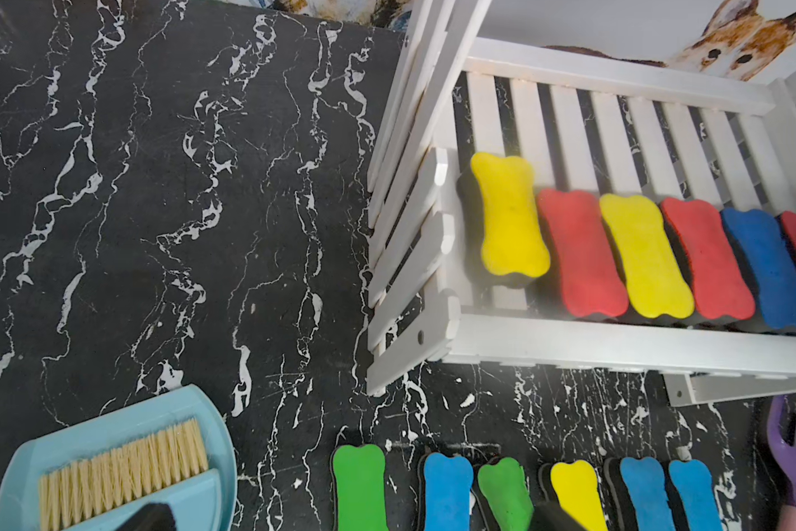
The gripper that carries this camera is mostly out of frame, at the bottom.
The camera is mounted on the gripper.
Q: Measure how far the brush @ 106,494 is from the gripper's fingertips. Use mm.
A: The gap from the gripper tips to the brush @ 106,494 is around 237 millimetres.
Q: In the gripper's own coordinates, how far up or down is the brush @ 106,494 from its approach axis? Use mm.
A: The up/down move of the end effector in its own frame that lines it up with the brush @ 106,494 is 128 millimetres down.
